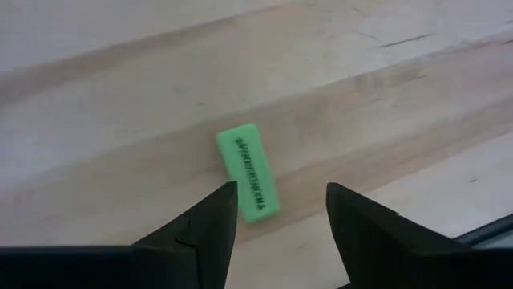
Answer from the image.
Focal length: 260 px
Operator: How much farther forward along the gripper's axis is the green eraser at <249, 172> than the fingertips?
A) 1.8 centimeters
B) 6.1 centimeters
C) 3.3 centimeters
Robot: C
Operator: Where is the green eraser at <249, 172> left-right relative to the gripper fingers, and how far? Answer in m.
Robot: left by 0.015 meters
